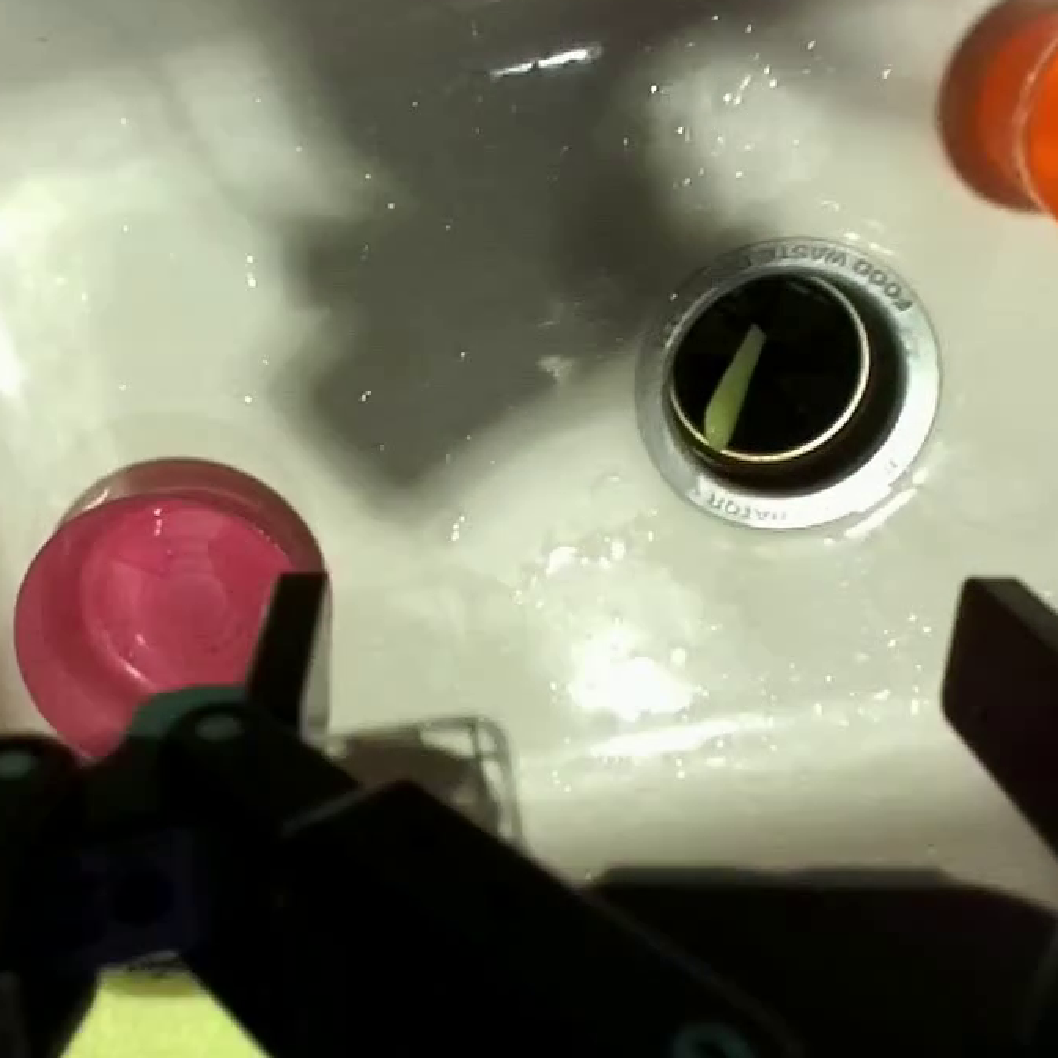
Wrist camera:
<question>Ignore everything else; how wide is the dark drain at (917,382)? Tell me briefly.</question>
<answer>The true width of the dark drain at (917,382) is 11.3 centimetres.</answer>
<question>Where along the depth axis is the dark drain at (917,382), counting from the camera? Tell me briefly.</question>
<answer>Looking through the camera, the dark drain at (917,382) is about 44.1 centimetres away.</answer>
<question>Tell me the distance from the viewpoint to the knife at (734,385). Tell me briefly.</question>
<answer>The knife at (734,385) lies at roughly 45.2 centimetres from the camera.</answer>
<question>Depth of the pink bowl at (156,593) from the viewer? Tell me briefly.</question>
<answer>The distance between the lens and the pink bowl at (156,593) is 48.2 centimetres.</answer>
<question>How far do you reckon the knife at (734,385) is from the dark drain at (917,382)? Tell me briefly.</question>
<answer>The knife at (734,385) and the dark drain at (917,382) are 6.7 centimetres apart.</answer>
